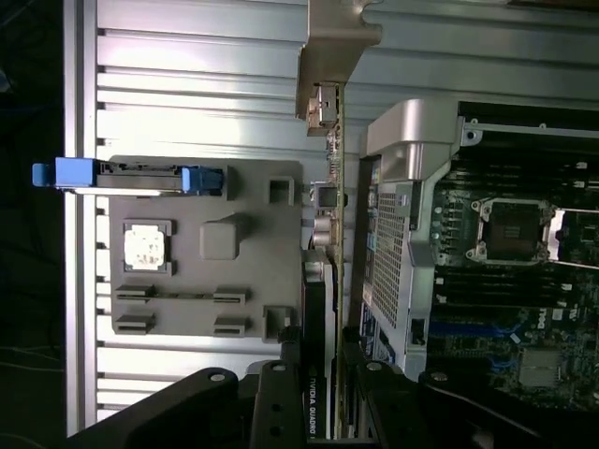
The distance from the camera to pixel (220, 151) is 42.2 centimetres.
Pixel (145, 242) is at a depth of 40.8 centimetres.
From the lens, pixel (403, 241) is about 28.7 centimetres away.
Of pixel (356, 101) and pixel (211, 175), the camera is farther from pixel (356, 101).
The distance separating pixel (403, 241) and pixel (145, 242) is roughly 28.0 centimetres.
